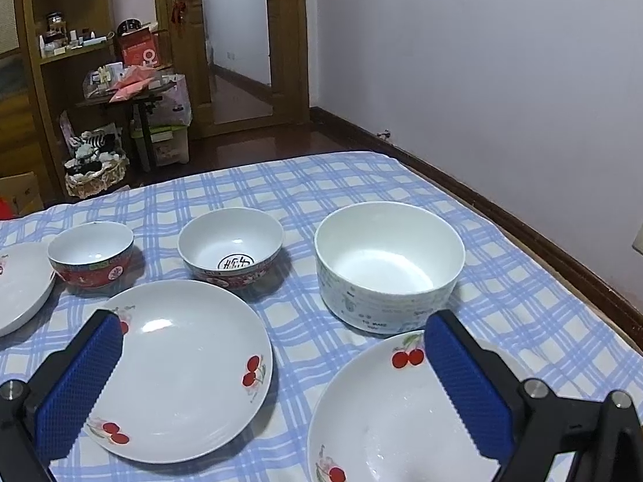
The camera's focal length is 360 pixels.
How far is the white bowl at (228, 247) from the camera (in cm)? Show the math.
Actual size ≈ 11.1 cm
Opposite edges: (178, 247), (280, 247)
Apparent size = 280 − 178 = 102 px
Depth = focal length × actual size / apparent size = 360 × 11.1 / 102 = 39.2 cm
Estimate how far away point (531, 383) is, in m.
0.060
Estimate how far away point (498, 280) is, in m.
0.364
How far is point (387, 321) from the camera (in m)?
0.287
